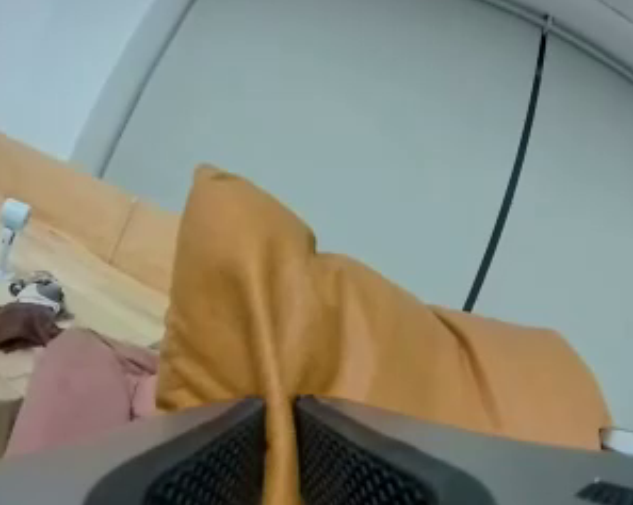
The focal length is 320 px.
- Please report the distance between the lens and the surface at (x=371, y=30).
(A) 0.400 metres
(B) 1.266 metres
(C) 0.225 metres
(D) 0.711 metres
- (B) 1.266 metres
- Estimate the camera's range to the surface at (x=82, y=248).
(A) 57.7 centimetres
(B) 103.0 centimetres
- (B) 103.0 centimetres
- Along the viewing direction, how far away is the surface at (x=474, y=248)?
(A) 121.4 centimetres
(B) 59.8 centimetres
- (A) 121.4 centimetres
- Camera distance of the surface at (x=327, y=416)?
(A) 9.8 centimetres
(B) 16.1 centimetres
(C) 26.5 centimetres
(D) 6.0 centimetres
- (A) 9.8 centimetres
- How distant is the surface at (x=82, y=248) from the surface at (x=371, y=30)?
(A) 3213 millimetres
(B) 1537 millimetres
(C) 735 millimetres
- (B) 1537 millimetres
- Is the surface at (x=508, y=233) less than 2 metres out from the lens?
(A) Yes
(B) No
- (A) Yes
